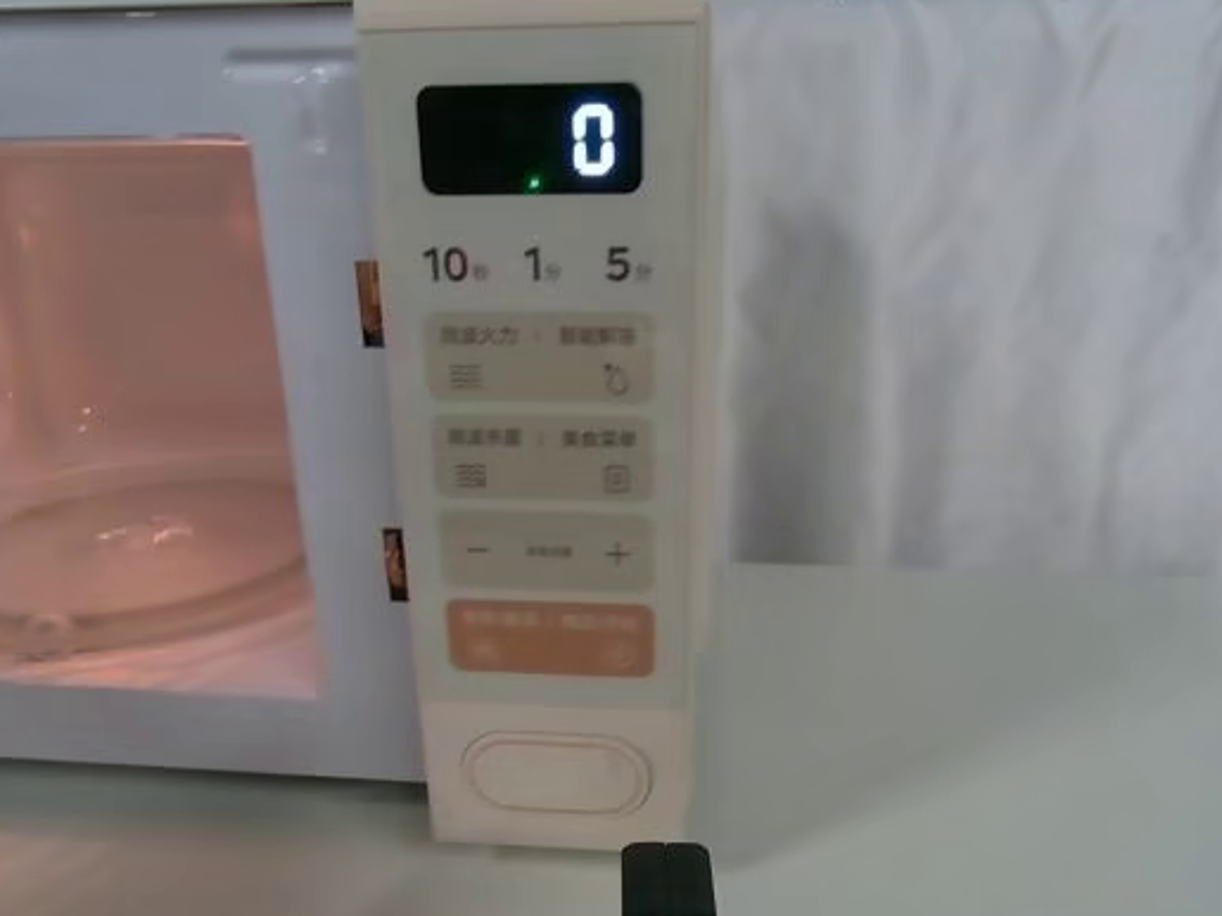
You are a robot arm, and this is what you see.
Input: Depth comparison between the display located at column 530, row 143 and the keypad panel located at column 554, row 774: which is farther?
[A] the keypad panel
[B] the display
Output: [A] the keypad panel
Input: What is the maximum extent of the orange key located at column 554, row 637?
[A] 6 centimetres
[B] 2 centimetres
[C] 4 centimetres
Output: [A] 6 centimetres
